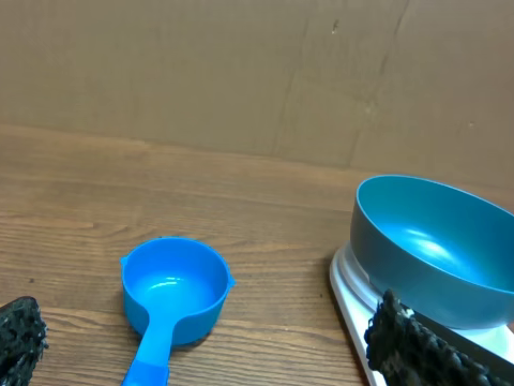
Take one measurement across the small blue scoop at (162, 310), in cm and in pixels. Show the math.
Actual size ≈ 7.1 cm
Endpoints: (126, 311), (220, 310)
Size in the image = √((220 − 126)² + (311 − 310)²) = 94 px
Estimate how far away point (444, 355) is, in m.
0.070
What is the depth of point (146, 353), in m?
0.219
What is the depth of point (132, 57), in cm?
54.9
